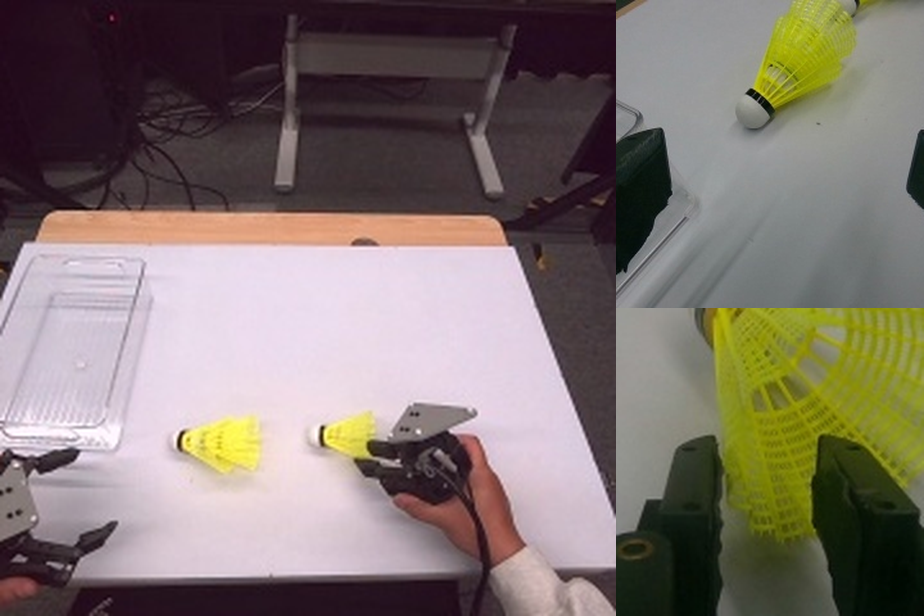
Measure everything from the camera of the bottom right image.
From the camera's point of view, is the yellow shuttlecock at 842,370 more than 6 inches away? Write 1 for yes and 0 for no. 0
From the camera's point of view, is the spot at 914,574 more than 1 inch away? Write 1 for yes and 0 for no. 1
From the camera's point of view, is the spot at 699,553 more than 1 inch away? Write 1 for yes and 0 for no. 1
From the camera's point of view, is the spot at 855,451 more than 5.4 inches away? Write 1 for yes and 0 for no. 0
From the camera's point of view, is the spot at 808,423 more than 2 inches away? Write 1 for yes and 0 for no. 1
From the camera's point of view, is the spot at 731,583 more than 3 inches away? Write 1 for yes and 0 for no. 1
